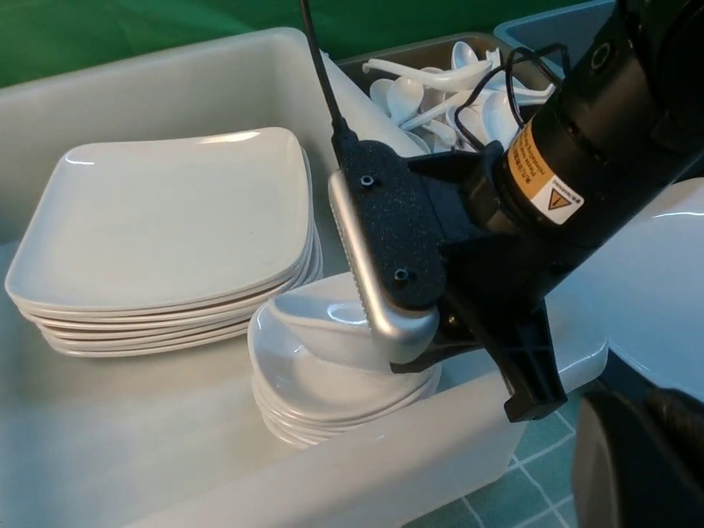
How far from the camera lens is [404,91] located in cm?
72.6

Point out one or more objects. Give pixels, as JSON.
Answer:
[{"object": "dish", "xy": [320, 323]}]

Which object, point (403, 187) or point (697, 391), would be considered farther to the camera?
point (697, 391)

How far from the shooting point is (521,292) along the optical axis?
28.0 centimetres

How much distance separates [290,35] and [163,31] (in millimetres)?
129

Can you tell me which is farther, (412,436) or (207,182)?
(207,182)

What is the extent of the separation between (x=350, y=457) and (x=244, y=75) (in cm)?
48.9

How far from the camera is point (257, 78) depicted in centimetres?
71.0

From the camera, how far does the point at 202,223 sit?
1.895 ft

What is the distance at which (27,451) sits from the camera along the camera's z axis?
51.3 centimetres

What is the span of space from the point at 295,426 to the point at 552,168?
0.861 feet

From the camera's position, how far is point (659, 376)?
501mm

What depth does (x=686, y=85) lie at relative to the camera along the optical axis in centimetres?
20.2

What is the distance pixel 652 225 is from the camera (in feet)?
2.098

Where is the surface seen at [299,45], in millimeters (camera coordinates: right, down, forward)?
(-53, -223, 685)

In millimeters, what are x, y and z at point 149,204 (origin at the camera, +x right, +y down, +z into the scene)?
(-182, -54, 606)

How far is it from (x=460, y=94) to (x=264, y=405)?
1.309ft

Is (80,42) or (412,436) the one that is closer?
(412,436)
